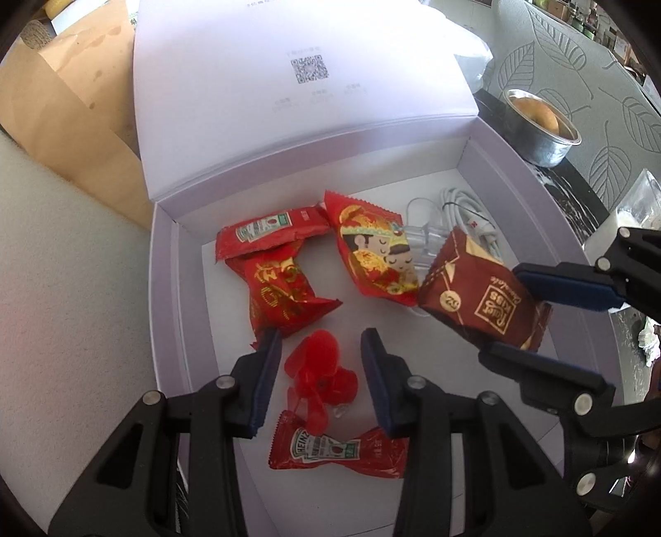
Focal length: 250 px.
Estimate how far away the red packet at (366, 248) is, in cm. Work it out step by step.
Physical size ≈ 3.6 cm
Edges: (341, 256), (406, 238)
Size in the image = sqrt((406 - 341)^2 + (256 - 238)^2) = 67 px
Depth = focal length * physical size / size in the image = 250 * 3.6 / 67 = 13.4 cm
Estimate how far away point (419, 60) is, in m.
0.119
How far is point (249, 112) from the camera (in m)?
0.118
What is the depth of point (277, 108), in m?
0.119
